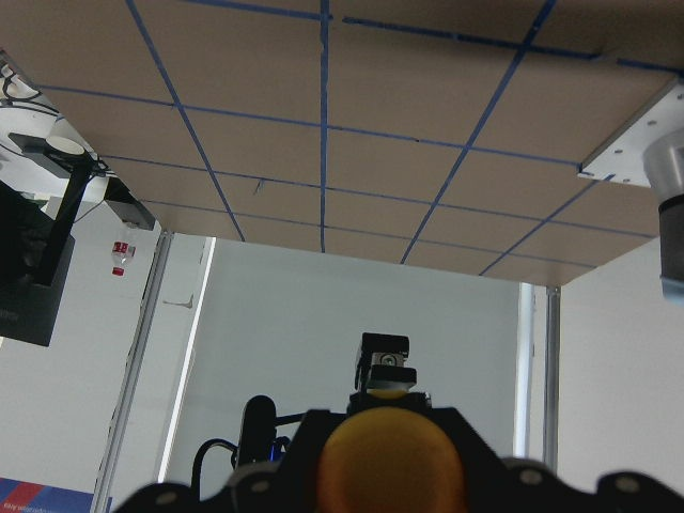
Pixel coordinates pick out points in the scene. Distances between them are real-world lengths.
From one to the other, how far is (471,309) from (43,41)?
2.122 meters

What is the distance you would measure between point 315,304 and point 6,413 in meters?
1.541

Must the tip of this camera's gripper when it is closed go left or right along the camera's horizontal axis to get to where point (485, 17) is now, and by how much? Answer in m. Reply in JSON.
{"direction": "right", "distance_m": 0.145}

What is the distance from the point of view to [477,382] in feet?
7.769

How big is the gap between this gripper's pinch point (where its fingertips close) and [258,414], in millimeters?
237

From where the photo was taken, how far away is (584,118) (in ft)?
2.299

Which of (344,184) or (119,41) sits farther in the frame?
(344,184)

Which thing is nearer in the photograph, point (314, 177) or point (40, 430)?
point (314, 177)

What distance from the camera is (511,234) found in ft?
3.805

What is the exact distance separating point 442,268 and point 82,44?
108.6 centimetres

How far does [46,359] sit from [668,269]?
2.599 metres

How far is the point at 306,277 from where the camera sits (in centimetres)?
247.9

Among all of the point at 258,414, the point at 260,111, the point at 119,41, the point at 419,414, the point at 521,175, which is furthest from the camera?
the point at 521,175

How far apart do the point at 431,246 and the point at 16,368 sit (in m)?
2.173

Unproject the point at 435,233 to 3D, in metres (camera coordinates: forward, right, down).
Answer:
(1.218, 0.223, -0.056)

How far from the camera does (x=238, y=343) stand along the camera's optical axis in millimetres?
2400

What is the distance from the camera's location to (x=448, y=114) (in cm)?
73.8

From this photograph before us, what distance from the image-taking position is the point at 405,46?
611 mm

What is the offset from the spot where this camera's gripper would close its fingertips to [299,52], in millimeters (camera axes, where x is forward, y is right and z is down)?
(487, -70, -323)

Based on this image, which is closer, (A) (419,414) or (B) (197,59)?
(A) (419,414)

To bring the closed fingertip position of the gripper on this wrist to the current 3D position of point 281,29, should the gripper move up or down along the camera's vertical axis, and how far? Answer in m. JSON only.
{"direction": "up", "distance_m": 0.337}

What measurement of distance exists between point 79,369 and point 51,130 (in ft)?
5.742

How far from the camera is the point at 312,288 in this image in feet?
8.089

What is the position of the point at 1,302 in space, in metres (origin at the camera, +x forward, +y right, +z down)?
(1.143, -0.792, 0.107)

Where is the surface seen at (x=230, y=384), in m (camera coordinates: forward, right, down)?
(2.355, -0.540, 0.605)

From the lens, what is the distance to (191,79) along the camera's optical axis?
0.736 m

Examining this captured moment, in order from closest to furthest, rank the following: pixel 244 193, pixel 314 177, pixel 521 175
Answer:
pixel 521 175 → pixel 314 177 → pixel 244 193
